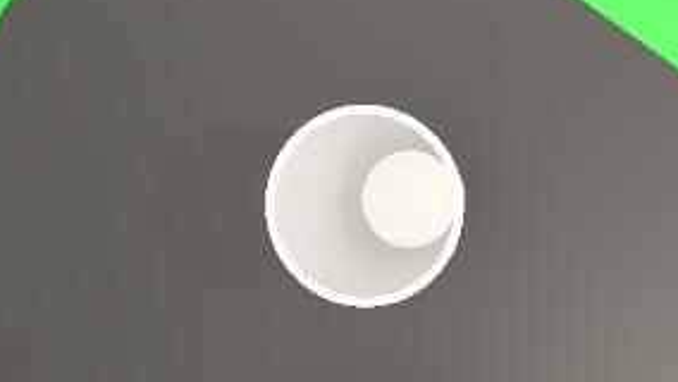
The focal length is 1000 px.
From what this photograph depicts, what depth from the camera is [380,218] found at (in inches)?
18.08

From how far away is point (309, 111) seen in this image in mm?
470

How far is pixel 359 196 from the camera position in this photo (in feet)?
1.500

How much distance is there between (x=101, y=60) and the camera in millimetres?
494

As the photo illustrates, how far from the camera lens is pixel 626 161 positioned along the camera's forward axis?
43.7 centimetres

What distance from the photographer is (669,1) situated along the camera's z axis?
43.3cm

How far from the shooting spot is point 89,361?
0.498m
